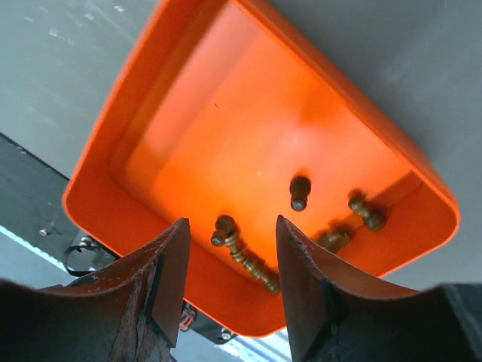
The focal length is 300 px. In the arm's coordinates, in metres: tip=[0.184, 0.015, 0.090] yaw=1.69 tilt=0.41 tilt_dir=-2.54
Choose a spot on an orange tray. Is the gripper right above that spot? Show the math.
Orange tray: pixel (188, 98)
Spot straight below the gripper: (256, 159)
Error right in the picture: about -0.048 m
Error up in the picture: about 0.041 m
Picture right, in the arm's axes = (cos(yaw), sin(yaw)) = (cos(1.69), sin(1.69)) = (-0.119, 0.993)
Picture up, in the arm's axes = (-sin(yaw), cos(yaw)) = (-0.993, -0.119)
Move = error right * picture right + error up * picture up = -0.048 * (-0.119, 0.993) + 0.041 * (-0.993, -0.119) = (-0.035, -0.053) m
New position = tip + move = (0.184, 0.015) + (-0.035, -0.053) = (0.149, -0.038) m
Distance to move = sqrt((-0.035)^2 + (-0.053)^2) = 0.064 m
Lined up (within 0.02 m)? 0.064 >= 0.02, so no
